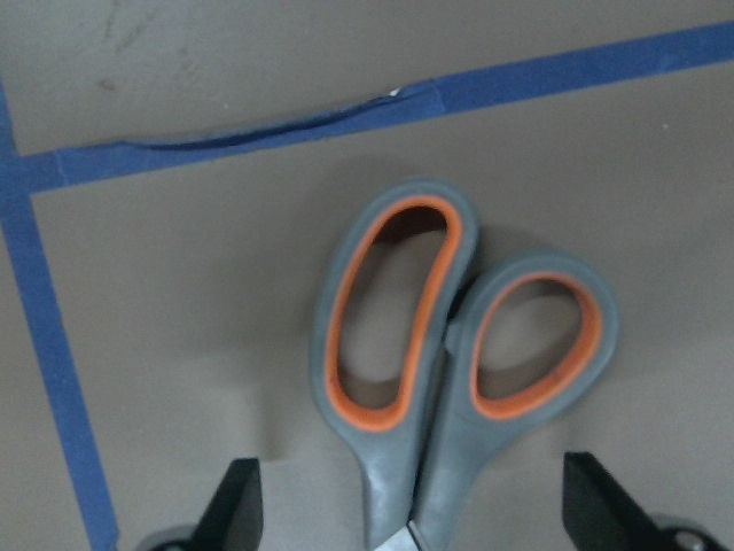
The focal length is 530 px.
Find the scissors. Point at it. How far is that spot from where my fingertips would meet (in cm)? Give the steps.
Where the fingertips would meet: pixel (408, 469), depth ≈ 16.0 cm
Scissors: pixel (419, 476), depth ≈ 15.0 cm
Forward = object depth - fingertip depth = 15.0 - 16.0 = -1.0 cm
Right of the fingertips ≈ 0.2 cm
Down from the fingertips ≈ -0.2 cm
Distance = √(forward² + right² + down²) = √((-1.0)² + 0.2² + (-0.2)²) = 1.0 cm
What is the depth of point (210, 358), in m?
0.152
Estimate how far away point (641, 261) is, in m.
0.149
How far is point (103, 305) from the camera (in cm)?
15.0
